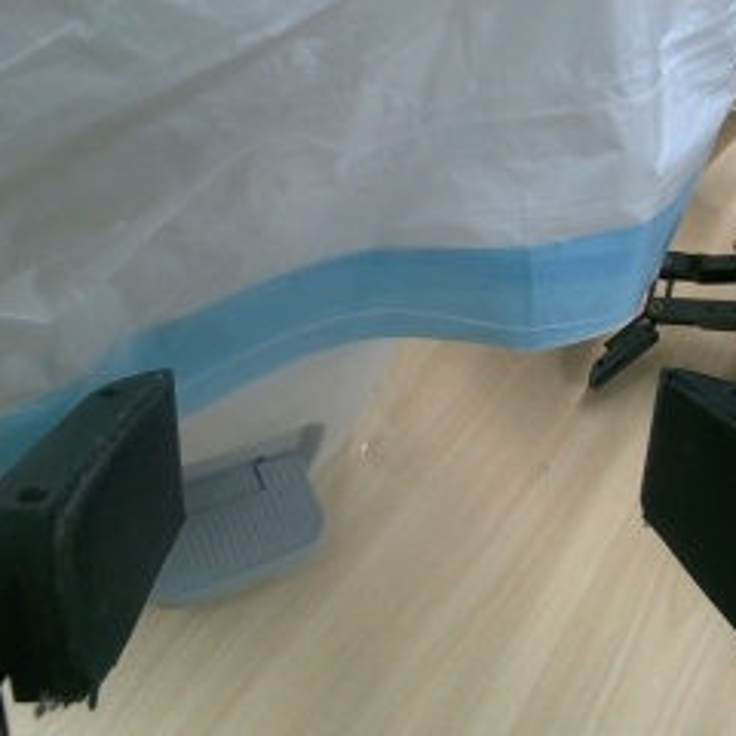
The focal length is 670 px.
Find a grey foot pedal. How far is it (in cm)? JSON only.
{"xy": [253, 529], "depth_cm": 23.2}
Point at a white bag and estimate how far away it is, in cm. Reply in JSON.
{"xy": [41, 194], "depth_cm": 7.8}
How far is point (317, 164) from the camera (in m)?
0.096
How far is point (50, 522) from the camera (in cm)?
6.2
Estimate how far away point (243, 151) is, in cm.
8.7
